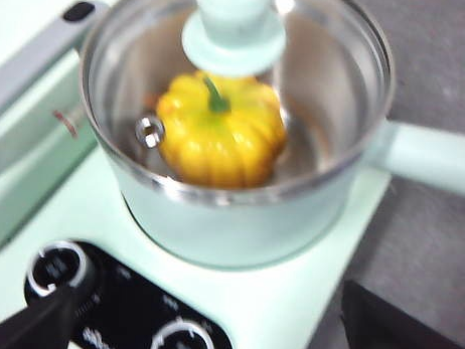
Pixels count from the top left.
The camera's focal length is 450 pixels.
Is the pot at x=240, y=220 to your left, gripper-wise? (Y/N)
N
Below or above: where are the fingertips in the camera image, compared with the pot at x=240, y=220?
In the camera image, the fingertips are below the pot at x=240, y=220.
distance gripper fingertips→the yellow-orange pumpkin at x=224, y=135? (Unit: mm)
151 mm from the fingertips.
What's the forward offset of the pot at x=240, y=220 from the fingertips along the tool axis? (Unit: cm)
Approximately 8.9 cm.
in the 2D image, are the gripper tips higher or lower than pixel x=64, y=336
In the 2D image, the gripper tips appear higher than pixel x=64, y=336.
